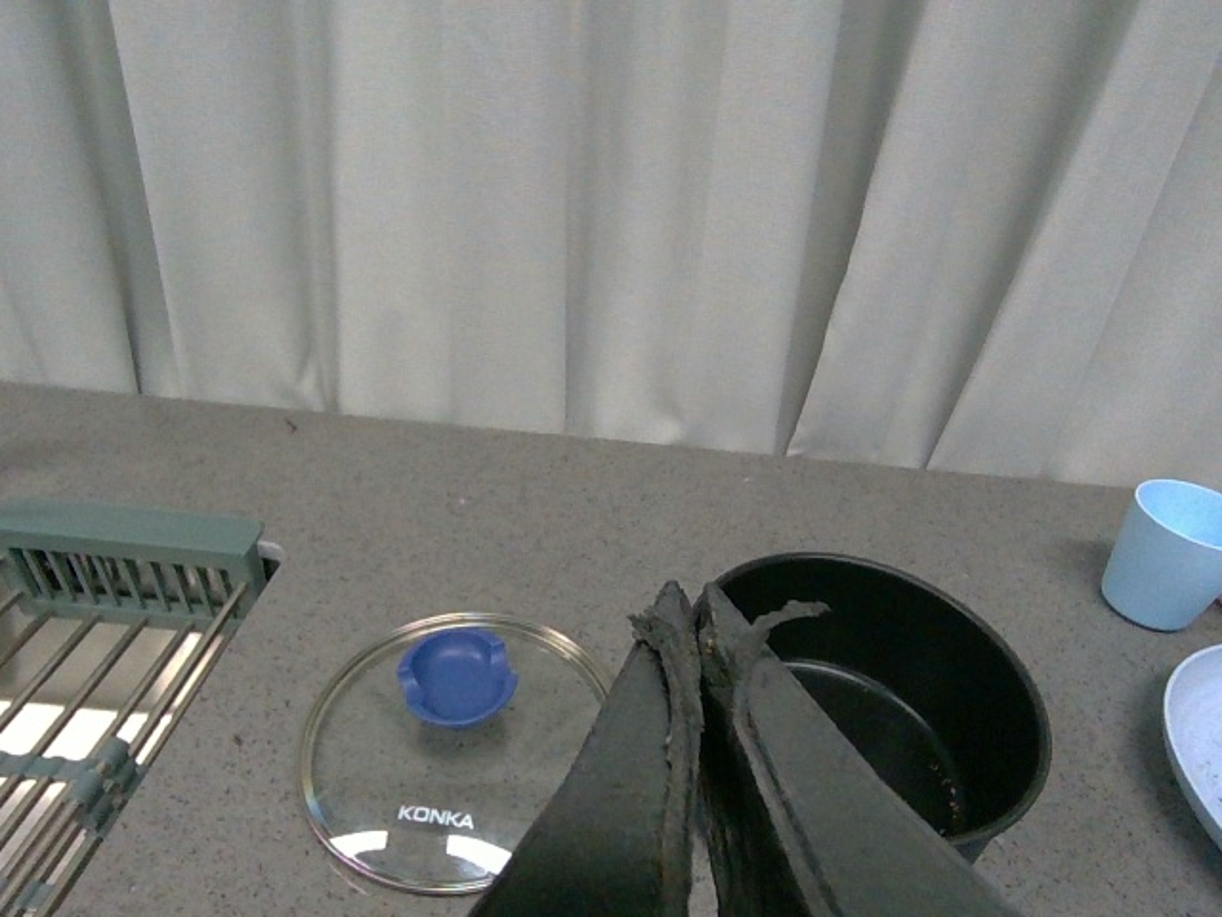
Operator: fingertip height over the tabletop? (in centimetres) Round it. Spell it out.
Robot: twenty-nine centimetres
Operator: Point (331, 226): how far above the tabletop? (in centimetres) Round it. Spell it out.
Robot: seventeen centimetres
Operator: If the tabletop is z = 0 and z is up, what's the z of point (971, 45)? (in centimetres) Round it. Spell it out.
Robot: thirty-three centimetres
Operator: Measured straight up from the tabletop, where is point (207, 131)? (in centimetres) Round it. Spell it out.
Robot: twenty-four centimetres
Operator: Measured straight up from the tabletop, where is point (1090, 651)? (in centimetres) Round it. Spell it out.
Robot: zero centimetres
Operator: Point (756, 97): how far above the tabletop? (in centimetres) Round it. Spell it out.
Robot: twenty-nine centimetres
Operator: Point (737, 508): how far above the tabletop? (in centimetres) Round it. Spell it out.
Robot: zero centimetres
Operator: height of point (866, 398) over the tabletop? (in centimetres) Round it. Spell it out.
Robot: seven centimetres
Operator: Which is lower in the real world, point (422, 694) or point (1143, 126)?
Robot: point (422, 694)
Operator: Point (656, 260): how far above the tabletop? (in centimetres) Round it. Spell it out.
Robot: seventeen centimetres
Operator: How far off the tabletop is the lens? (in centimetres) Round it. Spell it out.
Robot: thirty-six centimetres
